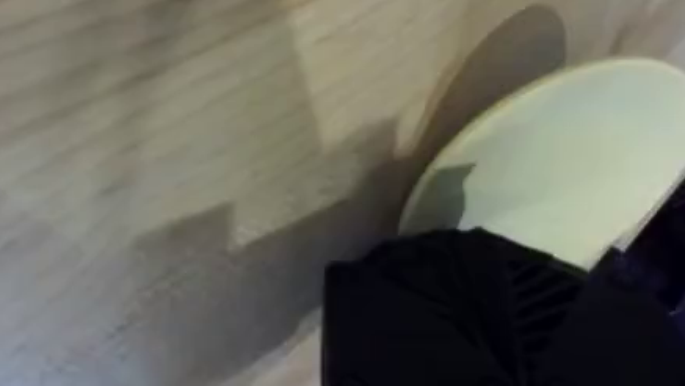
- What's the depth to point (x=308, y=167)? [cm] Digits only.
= 14.2
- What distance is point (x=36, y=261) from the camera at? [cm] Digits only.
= 9.6
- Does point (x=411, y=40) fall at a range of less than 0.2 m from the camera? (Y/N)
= Y
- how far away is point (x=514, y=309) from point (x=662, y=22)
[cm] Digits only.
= 23.9
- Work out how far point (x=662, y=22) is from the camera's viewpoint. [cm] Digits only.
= 31.9
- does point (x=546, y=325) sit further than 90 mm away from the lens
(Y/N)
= Y
